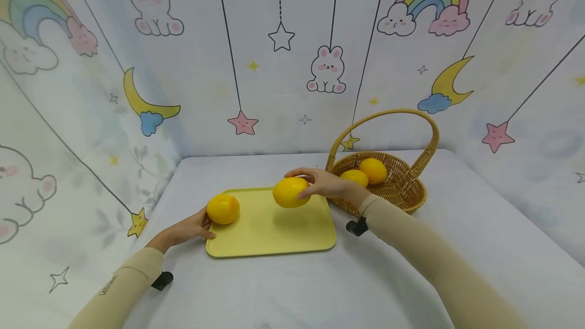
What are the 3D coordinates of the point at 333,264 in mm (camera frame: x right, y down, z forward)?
(90, 245, 475)

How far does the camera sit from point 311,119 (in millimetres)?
737

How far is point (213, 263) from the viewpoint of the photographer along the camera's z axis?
1.553 ft

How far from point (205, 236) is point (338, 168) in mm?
411

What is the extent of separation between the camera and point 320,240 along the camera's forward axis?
0.513 meters

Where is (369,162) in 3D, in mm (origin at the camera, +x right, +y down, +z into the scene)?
(230, -8, 646)

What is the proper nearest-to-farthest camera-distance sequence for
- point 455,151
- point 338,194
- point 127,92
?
1. point 338,194
2. point 127,92
3. point 455,151

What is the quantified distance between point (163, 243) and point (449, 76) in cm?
89.8

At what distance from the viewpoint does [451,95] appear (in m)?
0.706

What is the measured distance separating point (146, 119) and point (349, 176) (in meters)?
0.603

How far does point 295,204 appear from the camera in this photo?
0.460 m

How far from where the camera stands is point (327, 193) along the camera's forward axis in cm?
45.2

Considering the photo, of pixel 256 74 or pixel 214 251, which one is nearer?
pixel 214 251

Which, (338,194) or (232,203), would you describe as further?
(232,203)

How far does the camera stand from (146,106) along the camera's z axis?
61.5cm

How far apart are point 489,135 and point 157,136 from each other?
3.410 feet

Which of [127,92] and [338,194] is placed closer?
[338,194]

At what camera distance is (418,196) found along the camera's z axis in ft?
1.872

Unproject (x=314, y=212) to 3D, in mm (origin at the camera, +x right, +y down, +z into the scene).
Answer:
(58, 141, 576)

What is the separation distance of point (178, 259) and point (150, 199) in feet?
0.744

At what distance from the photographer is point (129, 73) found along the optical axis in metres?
0.553

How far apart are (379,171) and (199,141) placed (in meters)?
0.593

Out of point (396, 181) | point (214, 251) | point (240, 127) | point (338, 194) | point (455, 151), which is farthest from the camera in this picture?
point (455, 151)
